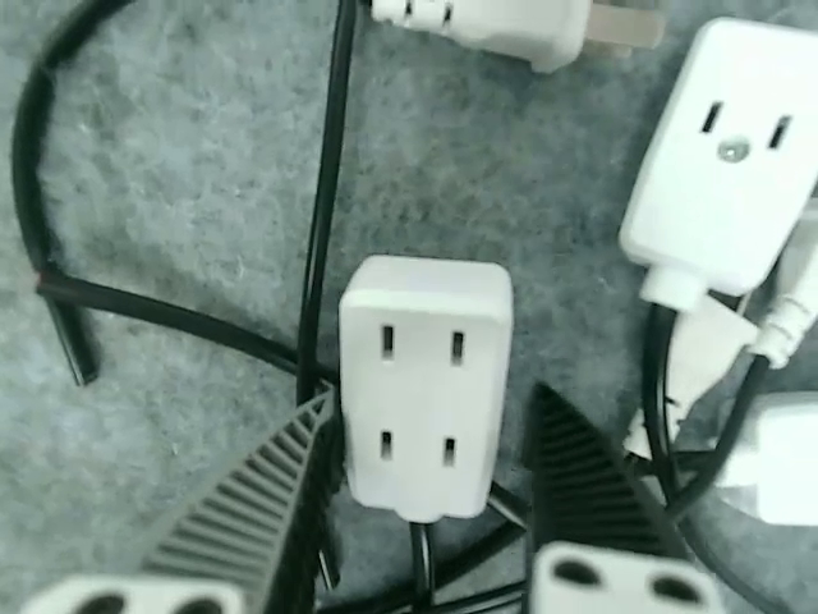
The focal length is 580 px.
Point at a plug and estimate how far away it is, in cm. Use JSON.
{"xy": [427, 322], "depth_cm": 10.1}
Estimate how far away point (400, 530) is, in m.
0.142
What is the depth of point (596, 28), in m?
0.109
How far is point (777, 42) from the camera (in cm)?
11.0
